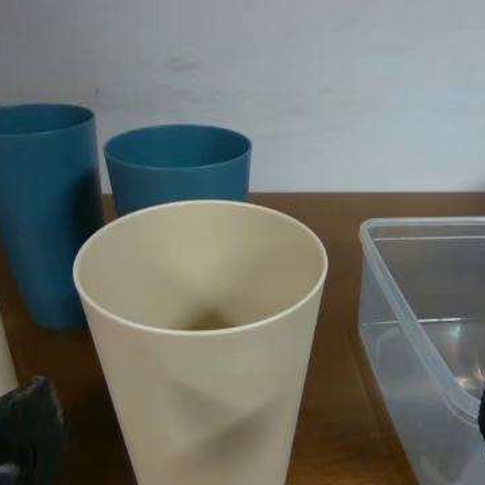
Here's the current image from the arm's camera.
If the gripper moved a little to the left in this view, would it get closer to the blue cup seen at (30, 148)? Yes
Measured horizontally, which side edge of the photo is a shorter distance from the blue cup: right or left? Left
